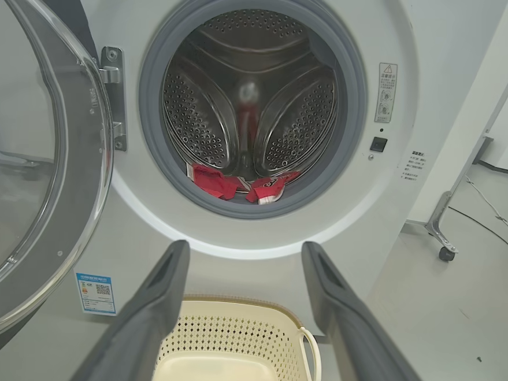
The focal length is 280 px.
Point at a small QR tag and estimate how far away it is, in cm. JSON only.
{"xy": [95, 285], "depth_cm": 56.3}
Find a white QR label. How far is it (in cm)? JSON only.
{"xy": [387, 68], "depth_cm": 38.8}
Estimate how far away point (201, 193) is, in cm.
48.4
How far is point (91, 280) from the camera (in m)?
0.555
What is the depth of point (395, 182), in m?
0.458
